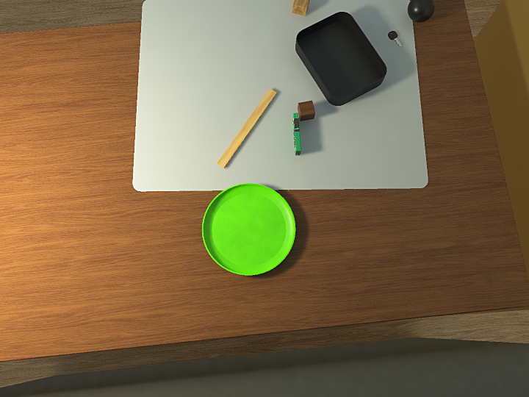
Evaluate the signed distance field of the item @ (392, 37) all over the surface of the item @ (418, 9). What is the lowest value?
4.2 centimetres

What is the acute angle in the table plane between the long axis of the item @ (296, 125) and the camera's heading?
4 deg

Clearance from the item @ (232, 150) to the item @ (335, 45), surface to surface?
8.6 centimetres

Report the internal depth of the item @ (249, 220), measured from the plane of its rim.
1.2 centimetres

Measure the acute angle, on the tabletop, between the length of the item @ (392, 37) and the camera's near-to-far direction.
31 deg

